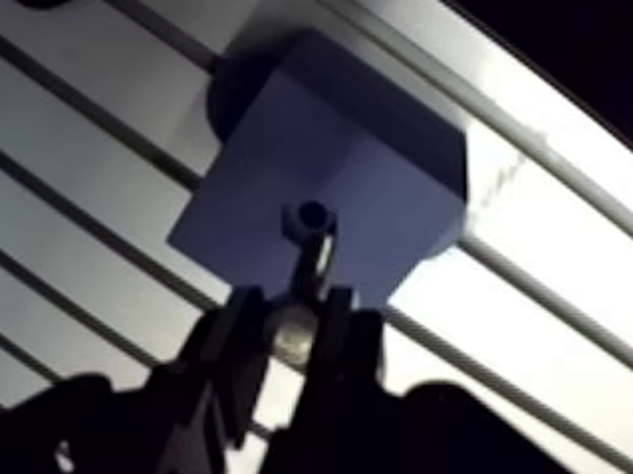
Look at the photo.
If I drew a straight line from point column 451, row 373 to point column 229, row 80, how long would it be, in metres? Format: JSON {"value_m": 0.168}
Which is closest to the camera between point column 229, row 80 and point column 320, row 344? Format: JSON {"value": "point column 320, row 344"}
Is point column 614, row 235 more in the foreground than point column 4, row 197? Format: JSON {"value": true}
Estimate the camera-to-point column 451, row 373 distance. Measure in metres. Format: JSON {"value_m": 0.348}
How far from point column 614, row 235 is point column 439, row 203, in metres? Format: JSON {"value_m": 0.109}
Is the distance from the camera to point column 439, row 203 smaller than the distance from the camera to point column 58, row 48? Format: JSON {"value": true}
